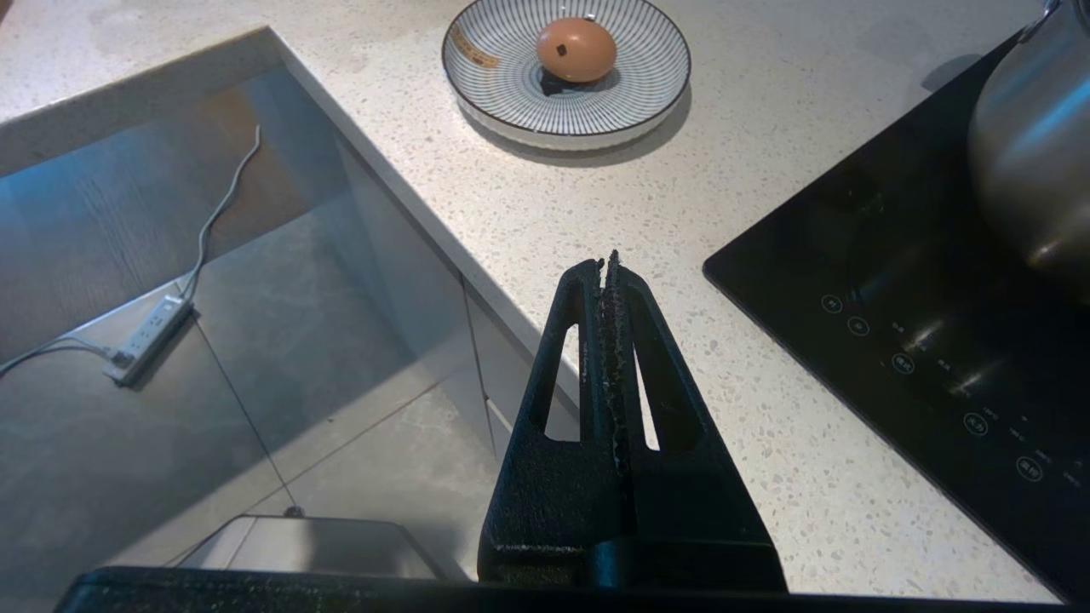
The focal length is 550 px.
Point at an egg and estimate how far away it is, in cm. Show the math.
Pixel: (576, 49)
Edges: (536, 50), (616, 50)
Apparent span = 616 - 536 = 80 px
Physical span ≈ 5.7 cm
Depth = focal length · physical span / apparent span = 550 · 5.7 / 80 = 39.2 cm
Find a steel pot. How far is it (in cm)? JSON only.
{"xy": [1040, 144], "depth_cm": 32.1}
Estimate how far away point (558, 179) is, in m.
0.375
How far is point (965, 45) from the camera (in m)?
0.473
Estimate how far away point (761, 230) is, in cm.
35.2
